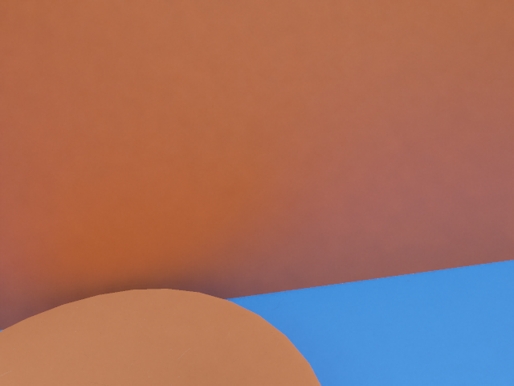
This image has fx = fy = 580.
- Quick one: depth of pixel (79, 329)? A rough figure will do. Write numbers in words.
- ten inches
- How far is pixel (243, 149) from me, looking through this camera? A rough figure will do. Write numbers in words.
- nine inches
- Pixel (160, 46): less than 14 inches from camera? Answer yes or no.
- yes
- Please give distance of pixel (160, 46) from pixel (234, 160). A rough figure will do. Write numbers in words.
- two inches
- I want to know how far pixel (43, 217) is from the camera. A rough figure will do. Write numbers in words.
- ten inches
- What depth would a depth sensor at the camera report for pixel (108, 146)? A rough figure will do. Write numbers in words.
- nine inches
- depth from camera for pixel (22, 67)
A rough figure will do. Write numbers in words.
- eight inches
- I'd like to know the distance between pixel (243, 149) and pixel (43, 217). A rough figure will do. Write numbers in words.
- four inches
